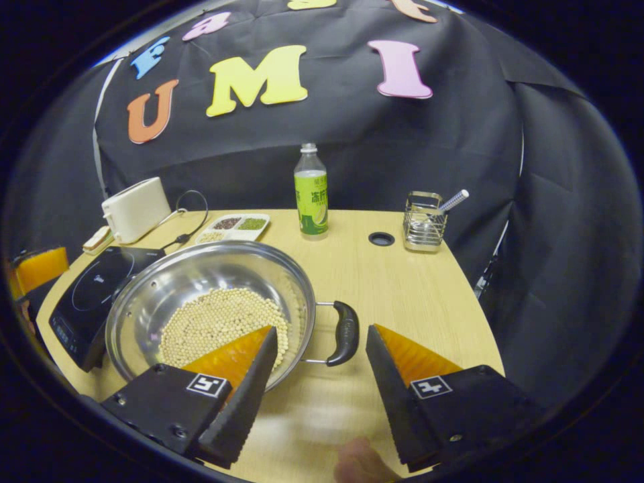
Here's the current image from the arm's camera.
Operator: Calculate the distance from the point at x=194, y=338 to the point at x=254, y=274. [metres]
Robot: roughly 0.140 m
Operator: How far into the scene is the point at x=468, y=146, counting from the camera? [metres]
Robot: roughly 0.518 m
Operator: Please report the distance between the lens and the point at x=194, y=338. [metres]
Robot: roughly 0.222 m
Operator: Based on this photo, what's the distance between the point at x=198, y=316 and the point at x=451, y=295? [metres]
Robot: roughly 0.387 m
